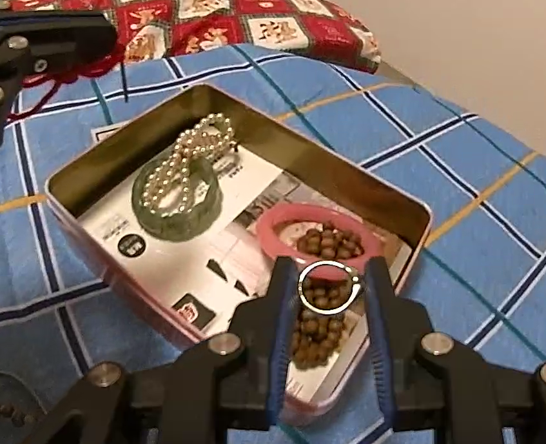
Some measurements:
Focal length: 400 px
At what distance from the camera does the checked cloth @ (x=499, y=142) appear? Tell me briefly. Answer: Depth: 344 mm.
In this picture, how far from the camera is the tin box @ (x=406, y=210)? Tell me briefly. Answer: Somewhere near 248 mm.
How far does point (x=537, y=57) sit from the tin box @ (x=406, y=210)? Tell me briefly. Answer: Approximately 1137 mm.
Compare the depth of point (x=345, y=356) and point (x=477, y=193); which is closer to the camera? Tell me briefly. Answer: The closer one is point (x=345, y=356).
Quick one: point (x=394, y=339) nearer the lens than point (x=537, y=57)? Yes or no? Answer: Yes
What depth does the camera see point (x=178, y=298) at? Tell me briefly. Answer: I'd estimate 227 mm.
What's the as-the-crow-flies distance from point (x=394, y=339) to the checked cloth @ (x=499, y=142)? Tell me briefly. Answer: I'd say 345 mm.
